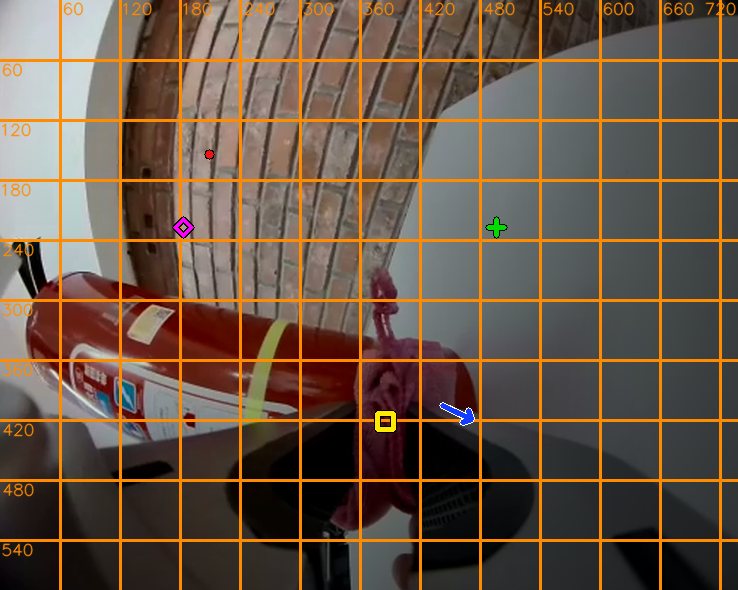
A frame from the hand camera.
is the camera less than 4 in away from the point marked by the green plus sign No
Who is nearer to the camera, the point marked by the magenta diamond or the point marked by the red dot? The point marked by the red dot
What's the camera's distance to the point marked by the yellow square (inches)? Approx. 3.7 in
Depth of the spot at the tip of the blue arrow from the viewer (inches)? Approx. 2.9 in
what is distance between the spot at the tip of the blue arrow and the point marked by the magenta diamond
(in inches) Approx. 25.5 in
